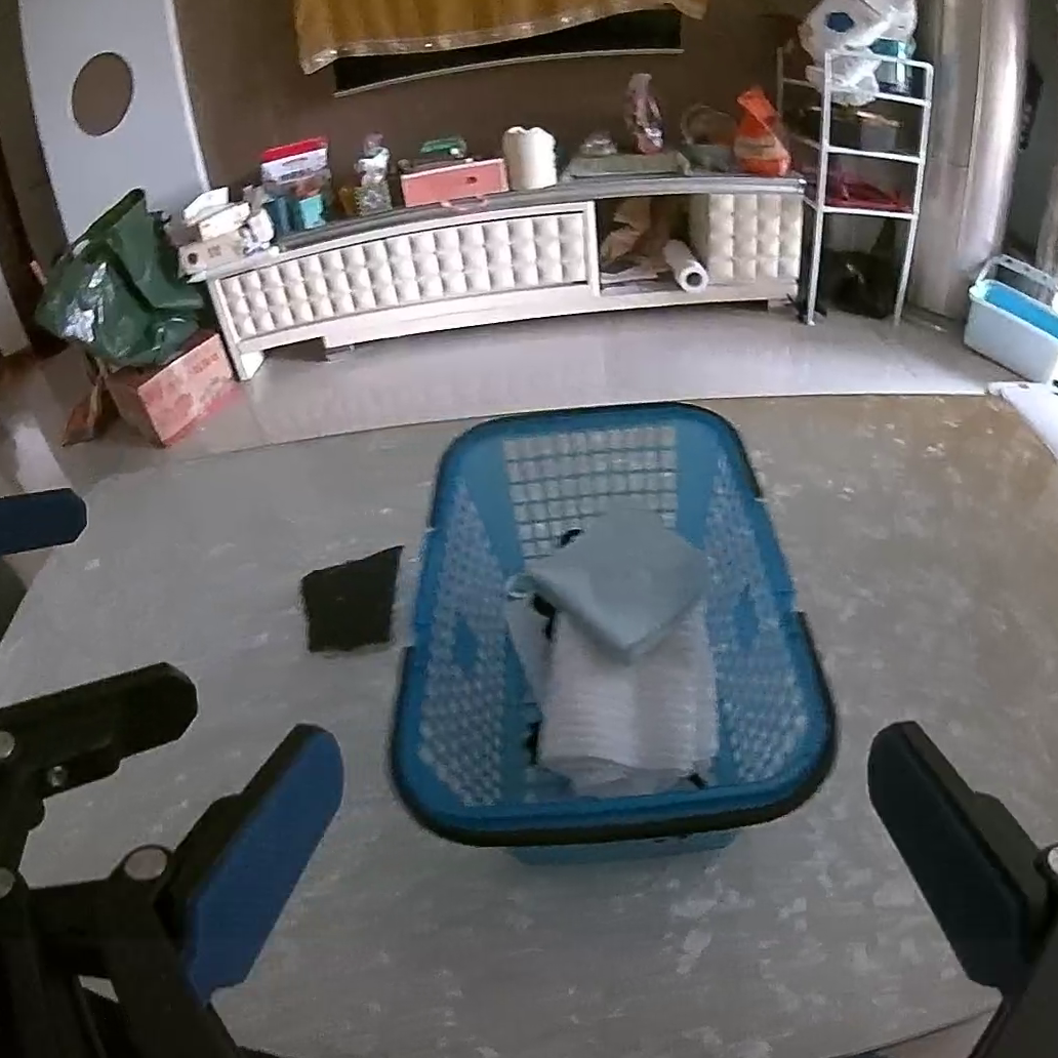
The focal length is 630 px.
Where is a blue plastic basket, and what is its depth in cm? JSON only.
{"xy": [603, 418], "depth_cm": 37.2}
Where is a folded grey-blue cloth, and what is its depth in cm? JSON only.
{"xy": [613, 587], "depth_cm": 29.8}
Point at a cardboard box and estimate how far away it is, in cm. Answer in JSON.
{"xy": [177, 388], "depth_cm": 136.4}
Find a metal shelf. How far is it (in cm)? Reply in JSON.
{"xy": [868, 154], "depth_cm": 125.3}
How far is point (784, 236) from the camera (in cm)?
149.8
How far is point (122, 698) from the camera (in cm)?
8.8
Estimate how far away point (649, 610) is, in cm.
29.6
